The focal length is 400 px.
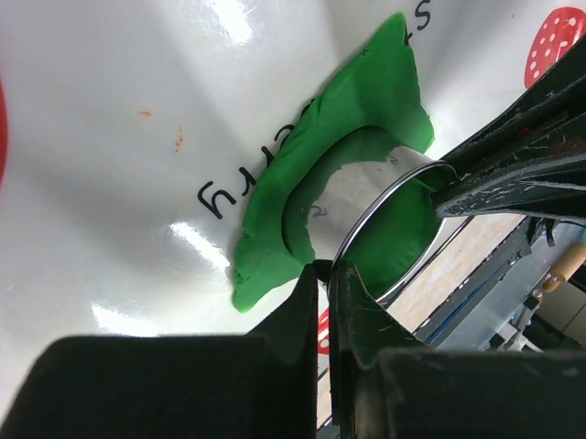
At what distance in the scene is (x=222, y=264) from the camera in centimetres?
15.1

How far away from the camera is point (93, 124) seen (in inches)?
3.74

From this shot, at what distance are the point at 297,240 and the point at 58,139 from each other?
0.273 ft

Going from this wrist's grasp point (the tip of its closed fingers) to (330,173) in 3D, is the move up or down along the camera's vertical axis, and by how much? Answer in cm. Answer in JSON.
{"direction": "up", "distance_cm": 3.6}

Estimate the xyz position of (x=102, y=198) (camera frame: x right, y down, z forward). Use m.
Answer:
(-0.049, -0.005, 0.107)

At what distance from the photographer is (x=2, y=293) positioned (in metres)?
0.105

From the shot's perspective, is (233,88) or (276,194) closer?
(233,88)

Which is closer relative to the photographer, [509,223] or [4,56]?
[4,56]

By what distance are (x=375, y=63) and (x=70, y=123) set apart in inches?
3.75

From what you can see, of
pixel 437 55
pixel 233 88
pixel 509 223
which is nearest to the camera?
pixel 233 88

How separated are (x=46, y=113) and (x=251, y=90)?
0.165 feet

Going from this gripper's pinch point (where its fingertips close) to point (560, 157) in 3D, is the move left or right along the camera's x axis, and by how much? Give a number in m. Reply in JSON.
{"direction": "right", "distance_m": 0.067}

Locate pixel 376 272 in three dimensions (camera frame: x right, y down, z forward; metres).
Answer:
(0.035, 0.022, 0.163)

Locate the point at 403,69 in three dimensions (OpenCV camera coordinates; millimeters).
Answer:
(42, -57, 147)

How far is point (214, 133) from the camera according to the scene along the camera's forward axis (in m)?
0.116

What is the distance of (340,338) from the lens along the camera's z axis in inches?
3.21

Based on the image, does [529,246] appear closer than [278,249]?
No

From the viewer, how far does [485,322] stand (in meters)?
0.654

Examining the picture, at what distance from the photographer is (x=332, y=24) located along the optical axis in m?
0.118

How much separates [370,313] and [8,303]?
0.093 meters

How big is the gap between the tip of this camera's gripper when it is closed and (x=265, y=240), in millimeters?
28

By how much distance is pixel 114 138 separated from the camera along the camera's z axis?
0.100 m

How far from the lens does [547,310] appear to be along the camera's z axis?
126.06 inches

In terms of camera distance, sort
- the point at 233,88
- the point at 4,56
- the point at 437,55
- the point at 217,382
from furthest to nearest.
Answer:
the point at 437,55, the point at 233,88, the point at 4,56, the point at 217,382

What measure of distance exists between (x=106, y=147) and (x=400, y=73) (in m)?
0.105

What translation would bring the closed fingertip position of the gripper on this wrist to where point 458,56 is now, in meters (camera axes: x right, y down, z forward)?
(0.058, -0.091, 0.018)
